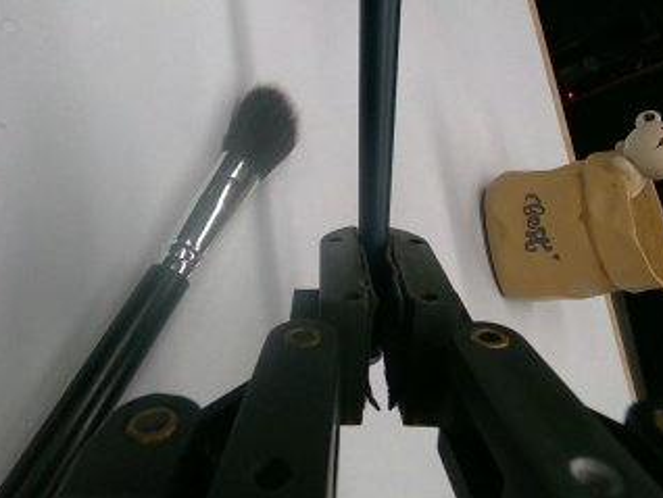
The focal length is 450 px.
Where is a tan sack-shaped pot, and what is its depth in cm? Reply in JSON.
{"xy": [576, 234], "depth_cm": 22.8}
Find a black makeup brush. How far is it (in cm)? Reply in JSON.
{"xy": [261, 132], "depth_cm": 15.5}
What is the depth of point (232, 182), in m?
0.146
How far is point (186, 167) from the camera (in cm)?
14.7
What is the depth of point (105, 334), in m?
0.113
